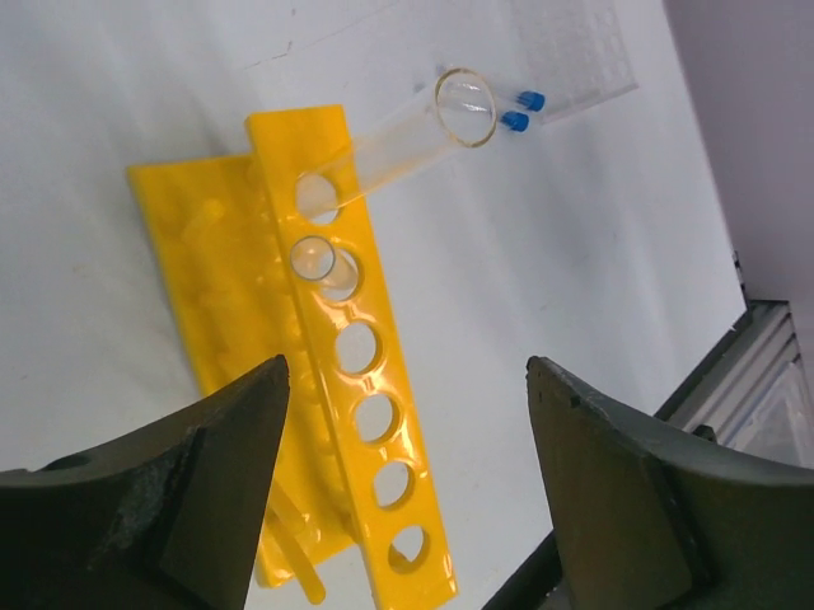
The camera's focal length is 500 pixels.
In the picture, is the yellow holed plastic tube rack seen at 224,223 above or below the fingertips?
In the picture, the yellow holed plastic tube rack seen at 224,223 is above the fingertips.
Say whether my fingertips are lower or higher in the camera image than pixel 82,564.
The fingertips are higher in the camera image.
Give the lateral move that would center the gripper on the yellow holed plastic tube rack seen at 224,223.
9.3 cm left to line up with the yellow holed plastic tube rack seen at 224,223.
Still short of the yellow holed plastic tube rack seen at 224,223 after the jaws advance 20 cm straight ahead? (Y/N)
N
